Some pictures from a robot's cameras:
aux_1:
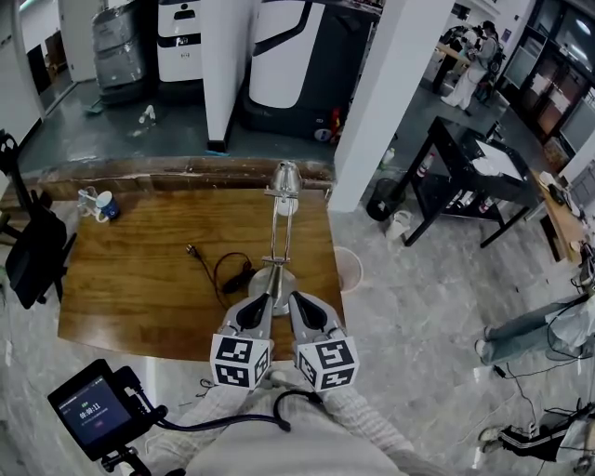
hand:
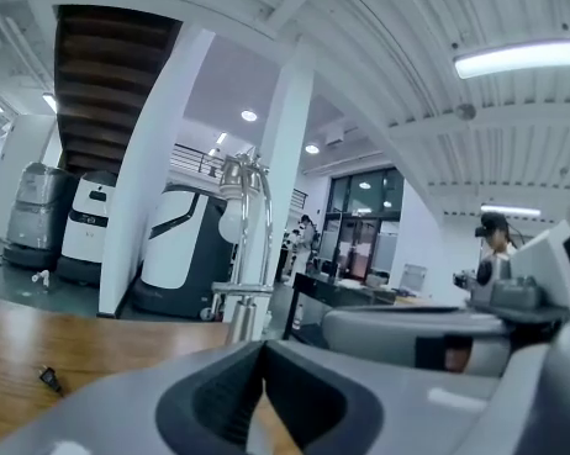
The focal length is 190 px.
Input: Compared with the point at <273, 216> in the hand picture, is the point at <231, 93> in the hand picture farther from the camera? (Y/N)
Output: Y.
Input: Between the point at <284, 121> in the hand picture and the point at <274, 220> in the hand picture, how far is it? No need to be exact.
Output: About 0.63 m.
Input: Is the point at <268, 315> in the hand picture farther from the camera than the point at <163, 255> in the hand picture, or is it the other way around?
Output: The point at <268, 315> in the hand picture.
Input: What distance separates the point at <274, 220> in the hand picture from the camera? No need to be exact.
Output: About 1.08 m.
